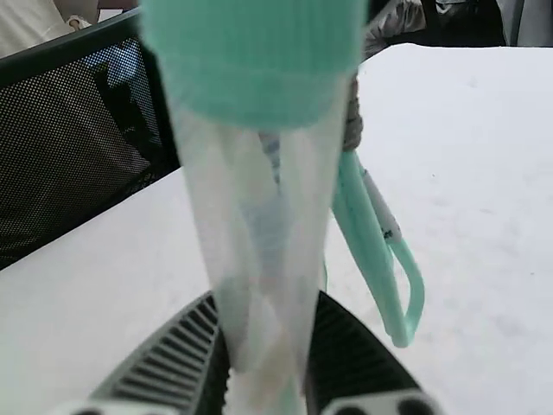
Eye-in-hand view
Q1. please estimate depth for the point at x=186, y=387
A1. Roughly 8.3 centimetres from the viewpoint.

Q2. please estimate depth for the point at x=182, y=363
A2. Roughly 8.8 centimetres from the viewpoint.

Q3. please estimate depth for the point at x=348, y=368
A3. Roughly 8.8 centimetres from the viewpoint.

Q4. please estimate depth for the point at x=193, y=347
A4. Roughly 9.3 centimetres from the viewpoint.

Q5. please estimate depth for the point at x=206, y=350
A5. Roughly 9.3 centimetres from the viewpoint.

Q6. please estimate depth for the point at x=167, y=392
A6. Roughly 8.1 centimetres from the viewpoint.

